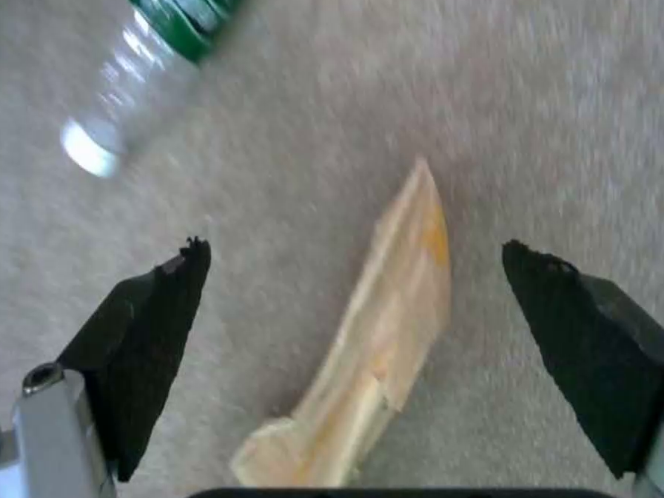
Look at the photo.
<question>How far is the surface at (89, 21) from me, looking through this camera, in mm? Number only.</question>
<answer>273</answer>
<question>what depth is the surface at (331, 246) at
(in mm) Number only.</question>
<answer>244</answer>
<question>Depth estimate for the long crumpled tan paper at (364, 350), please. (in mm) Number only.</question>
<answer>198</answer>
